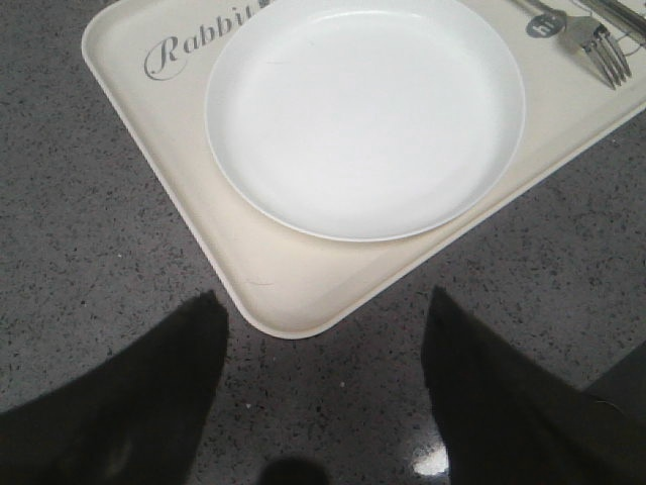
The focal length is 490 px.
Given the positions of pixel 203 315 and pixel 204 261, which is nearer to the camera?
pixel 203 315

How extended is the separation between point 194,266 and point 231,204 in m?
0.04

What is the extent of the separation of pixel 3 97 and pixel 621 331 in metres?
0.39

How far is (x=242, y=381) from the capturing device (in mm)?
246

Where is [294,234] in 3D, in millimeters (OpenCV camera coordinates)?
(-17, 8, 275)

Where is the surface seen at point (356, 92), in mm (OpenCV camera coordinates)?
(21, -80, 311)

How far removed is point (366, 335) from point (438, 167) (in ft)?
0.35

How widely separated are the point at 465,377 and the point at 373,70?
0.26 m

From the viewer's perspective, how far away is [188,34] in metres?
0.34

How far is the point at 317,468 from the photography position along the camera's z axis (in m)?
0.23

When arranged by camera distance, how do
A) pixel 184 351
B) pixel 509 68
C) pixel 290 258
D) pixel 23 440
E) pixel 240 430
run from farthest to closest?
pixel 509 68 > pixel 290 258 > pixel 240 430 > pixel 184 351 > pixel 23 440

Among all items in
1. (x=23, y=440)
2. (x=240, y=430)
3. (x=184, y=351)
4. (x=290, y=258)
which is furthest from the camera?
(x=290, y=258)

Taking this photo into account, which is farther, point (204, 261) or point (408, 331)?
point (204, 261)

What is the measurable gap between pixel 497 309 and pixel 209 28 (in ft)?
0.85

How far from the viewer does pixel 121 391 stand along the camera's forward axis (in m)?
0.07

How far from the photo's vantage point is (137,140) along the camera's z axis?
29.2 centimetres

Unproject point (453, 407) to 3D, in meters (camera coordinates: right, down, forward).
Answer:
(0.026, 0.037, 0.098)

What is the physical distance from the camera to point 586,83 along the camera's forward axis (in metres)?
0.30

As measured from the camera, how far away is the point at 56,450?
0.197ft

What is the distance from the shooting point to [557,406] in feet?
0.24

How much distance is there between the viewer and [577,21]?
31.9 centimetres

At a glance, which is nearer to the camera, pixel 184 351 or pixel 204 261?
pixel 184 351

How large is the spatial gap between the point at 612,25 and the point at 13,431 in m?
0.37
